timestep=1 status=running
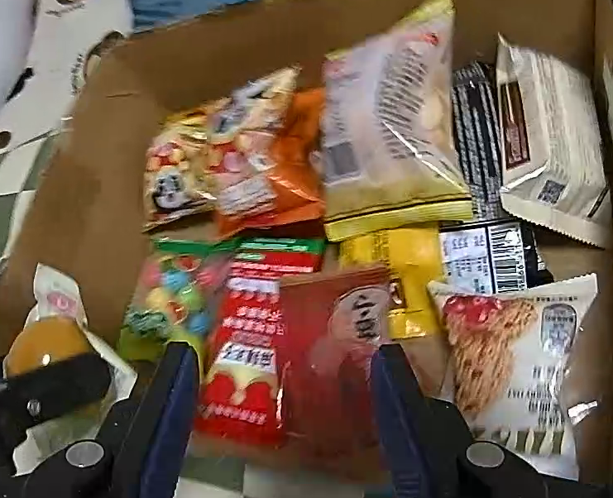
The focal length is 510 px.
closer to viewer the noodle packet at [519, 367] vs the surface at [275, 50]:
noodle packet at [519, 367]
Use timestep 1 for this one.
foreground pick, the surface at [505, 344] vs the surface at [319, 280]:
surface at [505, 344]
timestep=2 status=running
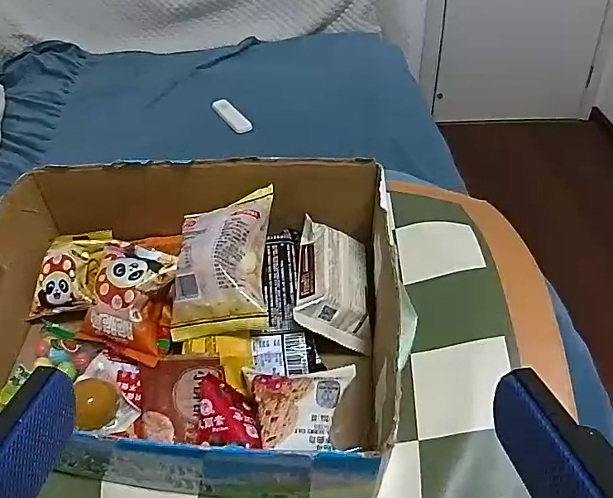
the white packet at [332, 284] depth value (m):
0.403
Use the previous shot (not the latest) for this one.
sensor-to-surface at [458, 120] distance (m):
0.272
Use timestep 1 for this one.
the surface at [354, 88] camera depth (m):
0.249
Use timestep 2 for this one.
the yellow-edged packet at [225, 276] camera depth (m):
0.377
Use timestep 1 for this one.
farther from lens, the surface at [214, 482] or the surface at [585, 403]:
surface at [214, 482]
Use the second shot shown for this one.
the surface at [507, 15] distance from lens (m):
1.817
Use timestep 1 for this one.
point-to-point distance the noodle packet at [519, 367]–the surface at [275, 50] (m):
0.245
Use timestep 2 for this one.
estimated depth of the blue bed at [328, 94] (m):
1.414
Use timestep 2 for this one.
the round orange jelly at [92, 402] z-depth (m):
0.357
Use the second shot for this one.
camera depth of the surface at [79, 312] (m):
0.453
